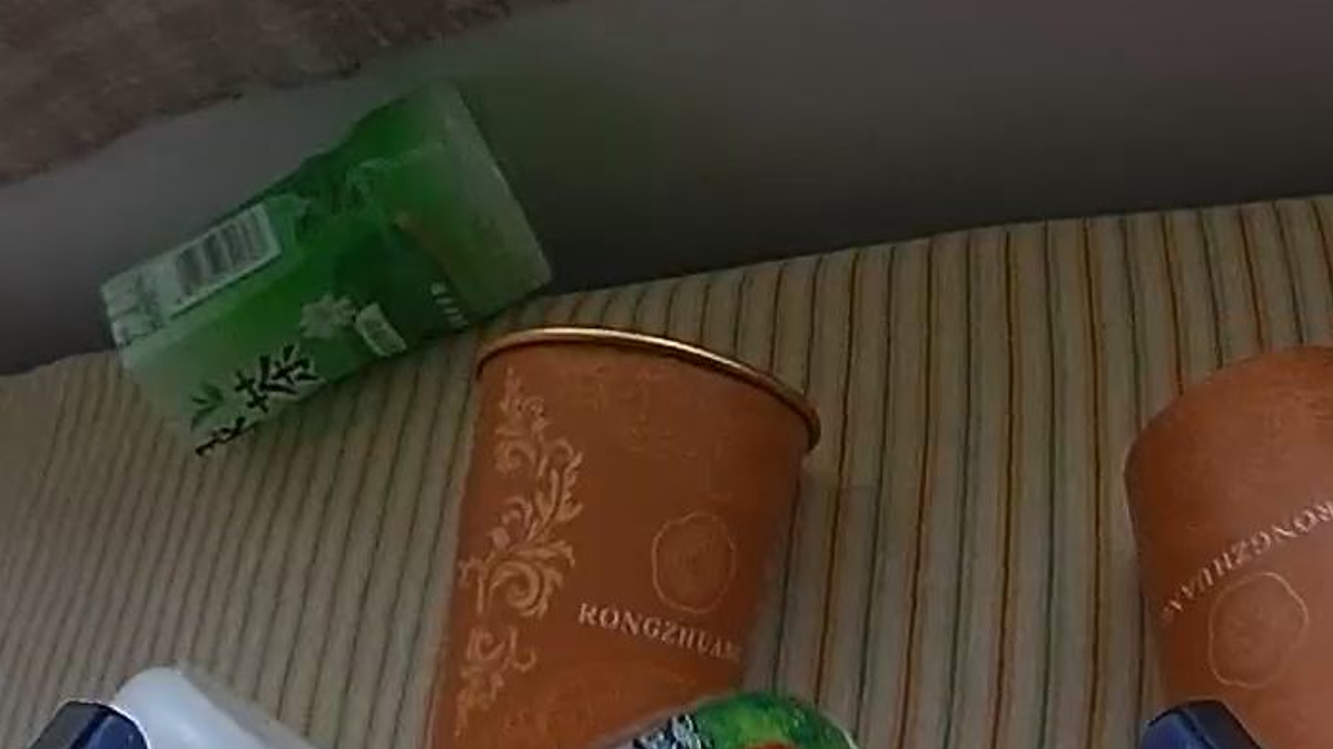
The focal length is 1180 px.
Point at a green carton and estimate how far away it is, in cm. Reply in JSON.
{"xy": [384, 243], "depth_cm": 28.8}
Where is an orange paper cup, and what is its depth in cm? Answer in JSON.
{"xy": [629, 484], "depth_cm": 20.0}
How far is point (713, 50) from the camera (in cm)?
28.4
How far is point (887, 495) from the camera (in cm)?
24.5
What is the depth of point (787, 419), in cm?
21.7
